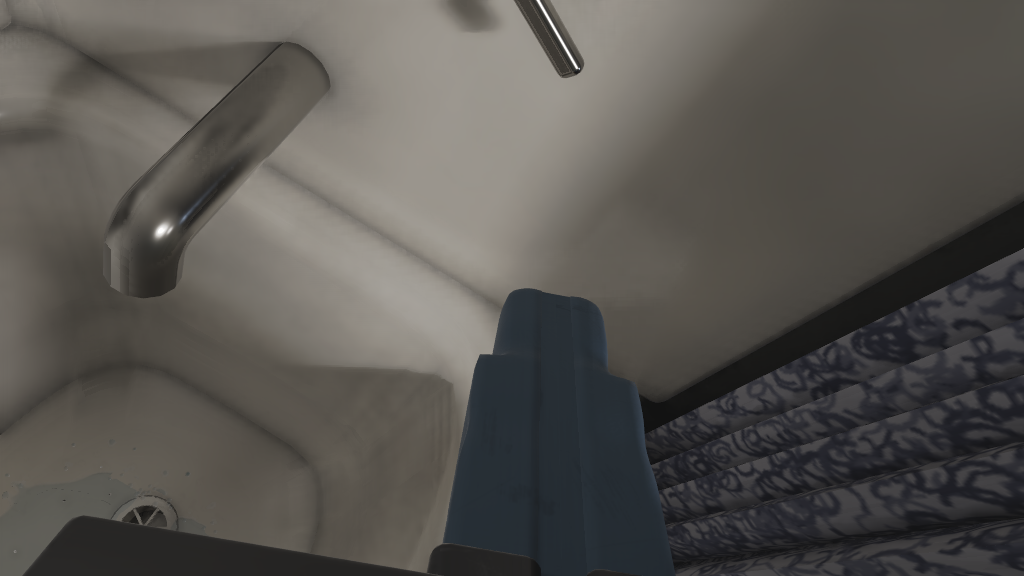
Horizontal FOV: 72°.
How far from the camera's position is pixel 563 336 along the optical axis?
0.130 m

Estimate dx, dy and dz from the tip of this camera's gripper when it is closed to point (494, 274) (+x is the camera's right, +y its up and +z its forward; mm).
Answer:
(-21, 24, 406)

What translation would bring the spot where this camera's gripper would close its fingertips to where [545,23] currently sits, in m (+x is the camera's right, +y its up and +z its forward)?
(0.008, 0.126, 0.146)

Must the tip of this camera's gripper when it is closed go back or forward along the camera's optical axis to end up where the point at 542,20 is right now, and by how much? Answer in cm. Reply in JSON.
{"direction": "forward", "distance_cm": 14.5}

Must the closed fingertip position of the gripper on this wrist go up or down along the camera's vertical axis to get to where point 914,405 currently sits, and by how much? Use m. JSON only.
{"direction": "down", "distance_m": 0.047}

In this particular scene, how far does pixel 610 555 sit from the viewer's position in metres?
0.083

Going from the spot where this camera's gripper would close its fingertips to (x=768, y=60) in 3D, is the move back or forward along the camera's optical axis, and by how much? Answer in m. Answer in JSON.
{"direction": "forward", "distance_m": 0.162}

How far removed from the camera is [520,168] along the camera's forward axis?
44.6 cm

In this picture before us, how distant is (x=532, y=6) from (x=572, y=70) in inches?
1.30

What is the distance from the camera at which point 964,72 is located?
0.282 m

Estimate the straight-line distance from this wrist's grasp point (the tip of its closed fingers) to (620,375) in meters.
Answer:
0.453

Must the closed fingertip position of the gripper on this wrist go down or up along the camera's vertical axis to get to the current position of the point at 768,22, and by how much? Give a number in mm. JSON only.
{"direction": "up", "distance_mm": 127}

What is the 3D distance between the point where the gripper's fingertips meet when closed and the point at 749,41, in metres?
0.224

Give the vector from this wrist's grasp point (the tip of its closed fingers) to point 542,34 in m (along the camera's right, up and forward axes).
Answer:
(0.006, 0.123, 0.151)

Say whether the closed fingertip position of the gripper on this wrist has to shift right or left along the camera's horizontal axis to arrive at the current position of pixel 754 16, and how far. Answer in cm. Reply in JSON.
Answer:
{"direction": "right", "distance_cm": 9.7}

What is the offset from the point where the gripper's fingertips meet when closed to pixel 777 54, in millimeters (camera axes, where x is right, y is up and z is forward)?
(111, 116, 158)

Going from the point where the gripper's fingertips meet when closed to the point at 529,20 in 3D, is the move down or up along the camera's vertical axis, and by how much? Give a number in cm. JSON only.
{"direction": "up", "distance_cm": 12.8}

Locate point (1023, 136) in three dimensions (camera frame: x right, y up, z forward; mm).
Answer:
(211, 63, 291)

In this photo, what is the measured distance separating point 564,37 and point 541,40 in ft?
0.033
